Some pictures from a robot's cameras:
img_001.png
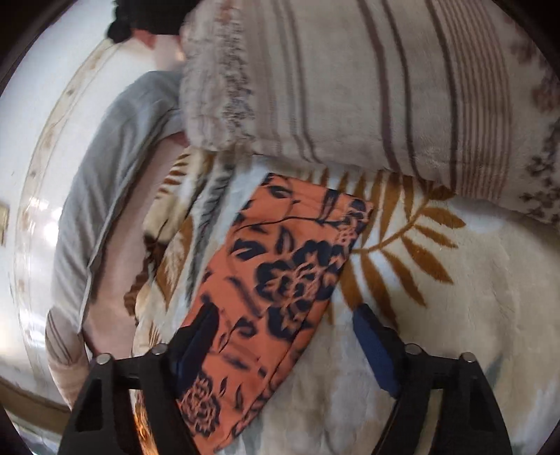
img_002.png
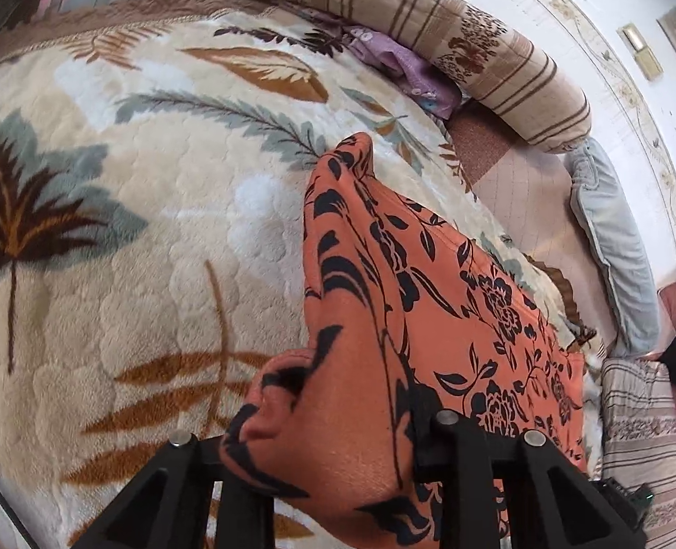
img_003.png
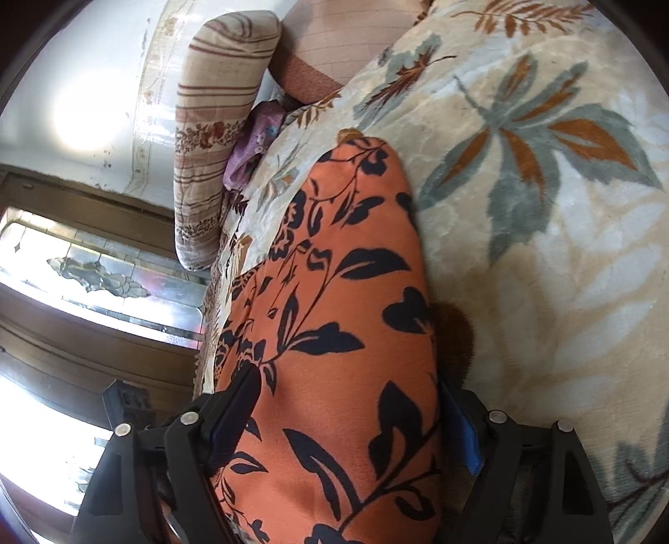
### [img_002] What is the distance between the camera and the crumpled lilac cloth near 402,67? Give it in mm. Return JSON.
{"answer_mm": 348}

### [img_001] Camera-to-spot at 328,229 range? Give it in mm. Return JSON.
{"answer_mm": 151}

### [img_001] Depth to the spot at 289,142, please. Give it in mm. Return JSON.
{"answer_mm": 173}

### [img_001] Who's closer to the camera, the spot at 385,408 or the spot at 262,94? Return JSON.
{"answer": "spot at 385,408"}

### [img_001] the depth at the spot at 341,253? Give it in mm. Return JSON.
{"answer_mm": 140}

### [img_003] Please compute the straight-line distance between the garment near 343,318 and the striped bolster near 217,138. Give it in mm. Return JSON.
{"answer_mm": 463}

